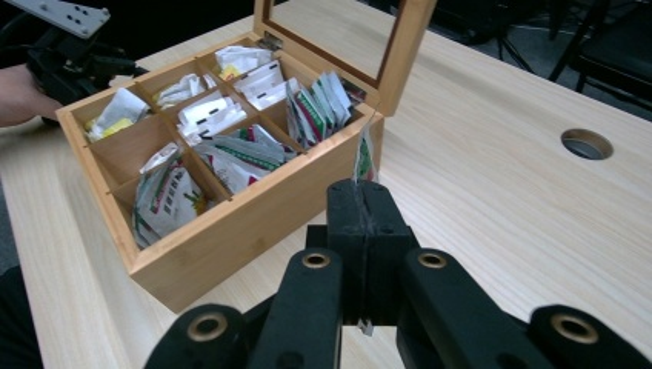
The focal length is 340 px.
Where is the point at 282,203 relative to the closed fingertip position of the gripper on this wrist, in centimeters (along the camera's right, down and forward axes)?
(-4.4, 0.9, 16.1)

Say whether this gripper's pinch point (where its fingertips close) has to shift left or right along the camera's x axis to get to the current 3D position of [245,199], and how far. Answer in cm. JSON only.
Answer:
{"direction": "left", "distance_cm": 6.7}

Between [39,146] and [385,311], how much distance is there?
0.500 m

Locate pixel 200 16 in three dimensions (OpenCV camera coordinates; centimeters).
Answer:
(-26.2, -35.3, 69.8)

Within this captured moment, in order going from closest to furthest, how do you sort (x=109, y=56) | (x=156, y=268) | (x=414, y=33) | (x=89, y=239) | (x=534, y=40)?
(x=156, y=268), (x=414, y=33), (x=89, y=239), (x=109, y=56), (x=534, y=40)

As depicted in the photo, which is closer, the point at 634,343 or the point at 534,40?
the point at 634,343

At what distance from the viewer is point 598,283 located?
0.265 meters

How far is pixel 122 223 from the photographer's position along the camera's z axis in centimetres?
23.6

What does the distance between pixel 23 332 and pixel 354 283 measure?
389mm

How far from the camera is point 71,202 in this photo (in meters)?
0.350

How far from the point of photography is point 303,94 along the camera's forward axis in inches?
12.34

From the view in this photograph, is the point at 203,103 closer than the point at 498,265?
No

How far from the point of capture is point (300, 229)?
1.023 ft

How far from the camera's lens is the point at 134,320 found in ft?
0.873

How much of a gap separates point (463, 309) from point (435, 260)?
0.054ft

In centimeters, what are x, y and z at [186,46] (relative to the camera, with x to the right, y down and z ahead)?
(-23.1, -22.9, 55.5)

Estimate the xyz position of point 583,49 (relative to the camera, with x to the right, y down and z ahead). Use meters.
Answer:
(0.675, -0.351, 0.867)

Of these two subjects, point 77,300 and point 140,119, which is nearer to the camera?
point 77,300

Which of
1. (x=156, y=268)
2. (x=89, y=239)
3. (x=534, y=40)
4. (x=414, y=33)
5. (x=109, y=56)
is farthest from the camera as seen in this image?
(x=534, y=40)

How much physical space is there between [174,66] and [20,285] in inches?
10.94

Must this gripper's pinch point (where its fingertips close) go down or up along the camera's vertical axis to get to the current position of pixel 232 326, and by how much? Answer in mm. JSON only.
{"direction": "down", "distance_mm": 17}

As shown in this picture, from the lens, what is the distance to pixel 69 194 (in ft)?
1.173

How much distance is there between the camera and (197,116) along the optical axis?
12.97 inches

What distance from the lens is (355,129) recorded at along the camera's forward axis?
28.5 cm

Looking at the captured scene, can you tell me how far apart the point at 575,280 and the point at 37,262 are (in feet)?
1.537

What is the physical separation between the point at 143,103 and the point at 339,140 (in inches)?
8.02

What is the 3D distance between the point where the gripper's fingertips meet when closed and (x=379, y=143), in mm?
214
